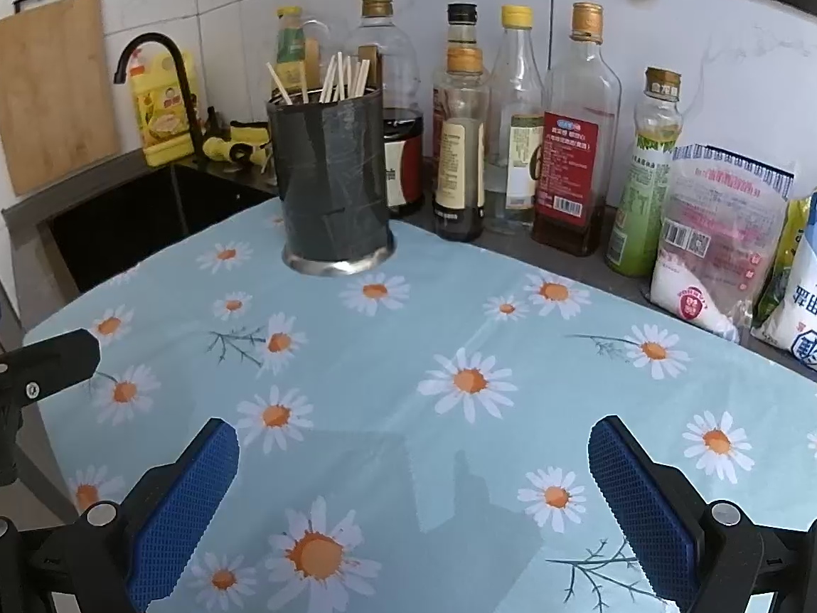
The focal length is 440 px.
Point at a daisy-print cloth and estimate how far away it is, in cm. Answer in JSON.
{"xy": [414, 560], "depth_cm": 19.5}
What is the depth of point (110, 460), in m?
0.233
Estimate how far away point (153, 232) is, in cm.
80.1
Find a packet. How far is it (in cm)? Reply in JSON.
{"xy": [722, 210], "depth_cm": 29.2}
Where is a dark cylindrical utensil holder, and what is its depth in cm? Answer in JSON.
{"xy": [328, 148], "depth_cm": 34.9}
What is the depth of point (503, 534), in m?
0.205
